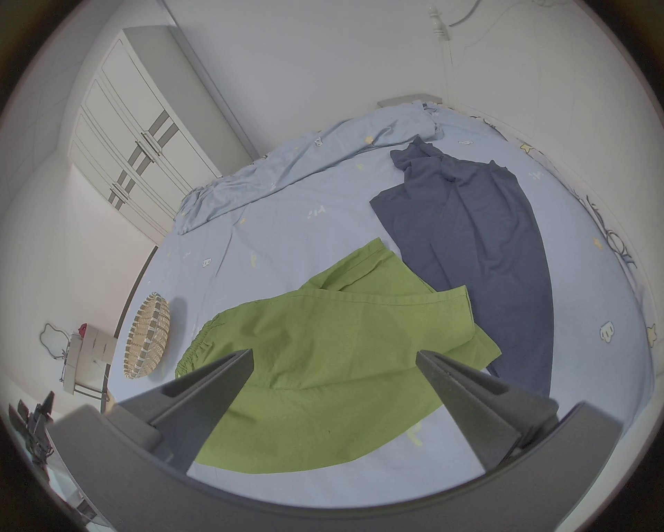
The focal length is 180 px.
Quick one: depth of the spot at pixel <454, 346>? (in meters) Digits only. 0.171
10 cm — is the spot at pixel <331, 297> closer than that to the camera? no
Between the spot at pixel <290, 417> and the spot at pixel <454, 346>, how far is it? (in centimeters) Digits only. 23.3
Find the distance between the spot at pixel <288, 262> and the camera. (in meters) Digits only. 0.379
